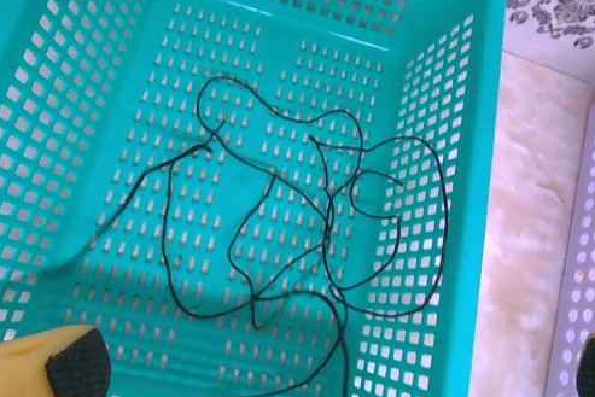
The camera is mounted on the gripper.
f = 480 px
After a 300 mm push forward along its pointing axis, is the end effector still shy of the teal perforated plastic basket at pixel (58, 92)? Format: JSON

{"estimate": false}

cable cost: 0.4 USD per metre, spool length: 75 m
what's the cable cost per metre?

The cable costs 0.4 USD per metre.

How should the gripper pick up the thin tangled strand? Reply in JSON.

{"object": "thin tangled strand", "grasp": "pinch one section between the fingertips", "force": "light", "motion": "lift slowly", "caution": "stop if it snags in the holes"}

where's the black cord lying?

The black cord is lying in the teal basket.

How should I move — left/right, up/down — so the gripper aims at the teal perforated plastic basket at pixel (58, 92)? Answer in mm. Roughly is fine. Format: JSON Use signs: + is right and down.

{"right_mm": -160, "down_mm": 0}

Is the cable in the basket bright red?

No, it's black.

